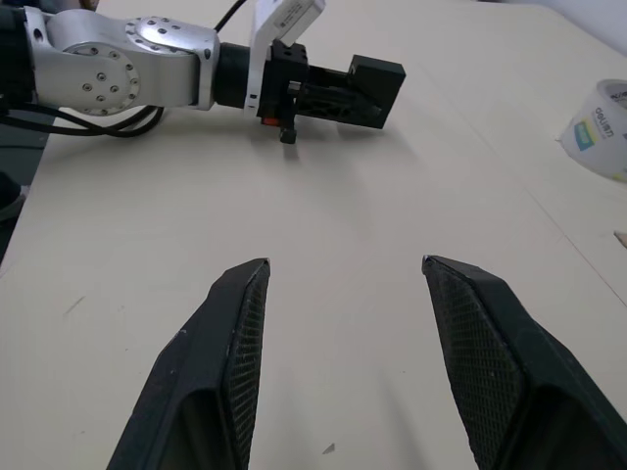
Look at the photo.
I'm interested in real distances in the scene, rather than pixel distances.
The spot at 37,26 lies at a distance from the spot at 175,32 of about 3.3 in.
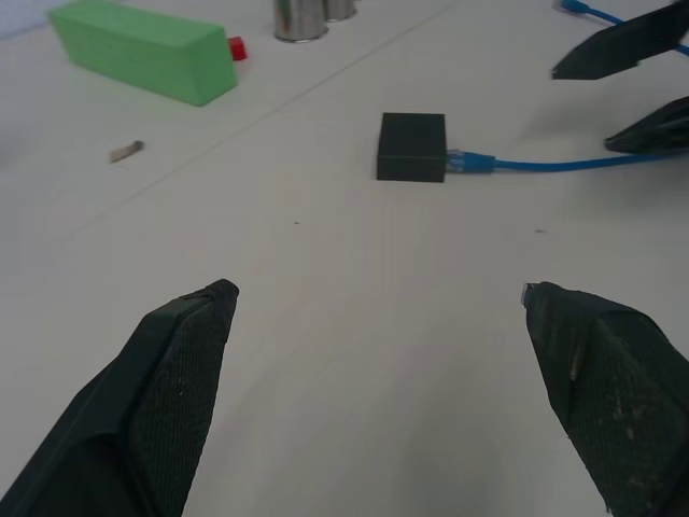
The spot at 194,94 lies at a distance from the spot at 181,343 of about 12.9 in.
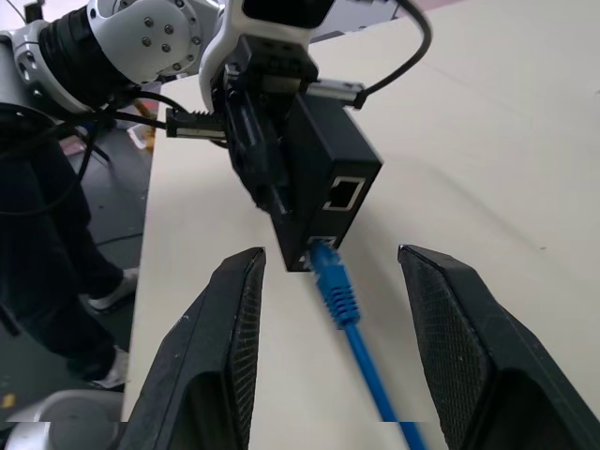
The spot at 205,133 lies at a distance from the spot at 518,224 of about 8.6 in.
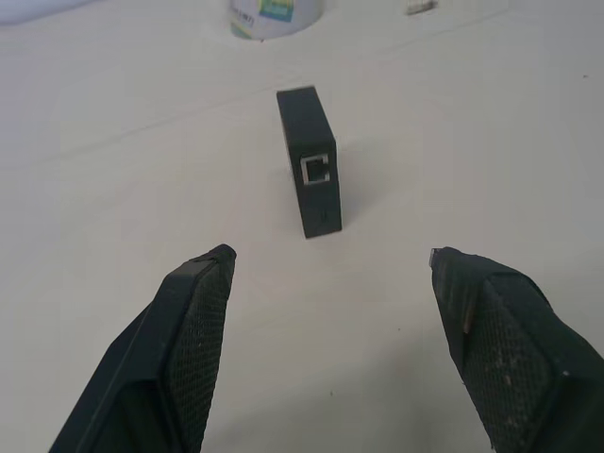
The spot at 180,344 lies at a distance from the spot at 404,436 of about 2.1 in.
